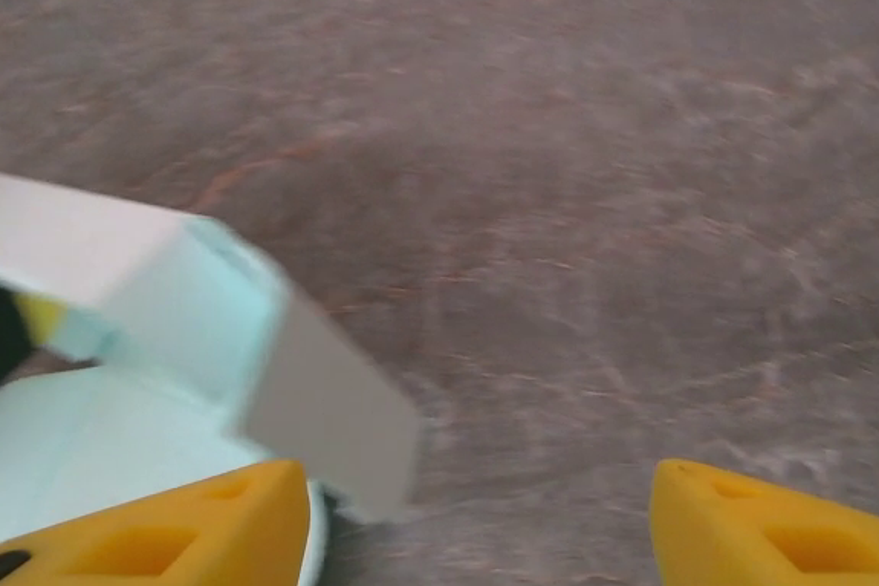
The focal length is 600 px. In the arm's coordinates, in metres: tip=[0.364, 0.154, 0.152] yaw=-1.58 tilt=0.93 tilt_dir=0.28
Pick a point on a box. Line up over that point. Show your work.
Box: pixel (165, 306)
Where the gripper would land: (615, 512)
Error right in the picture ~ -0.103 m
Error up in the picture ~ 0.051 m
Picture right, in the arm's axes = (cos(yaw), sin(yaw)) = (cos(-1.58), sin(-1.58)) = (-0.009, -1.000)
Picture up, in the arm's axes = (-sin(yaw), cos(yaw)) = (1.000, -0.009)
Move = error right * picture right + error up * picture up = -0.103 * (-0.009, -1.000) + 0.051 * (1.000, -0.009) = (0.052, 0.103) m
New position = tip + move = (0.364, 0.154) + (0.052, 0.103) = (0.416, 0.257) m
Length of the move = sqrt(0.052**2 + 0.103**2) = 0.115 m
Lined up before moving (within 0.02 m)? 0.115 >= 0.02, so no
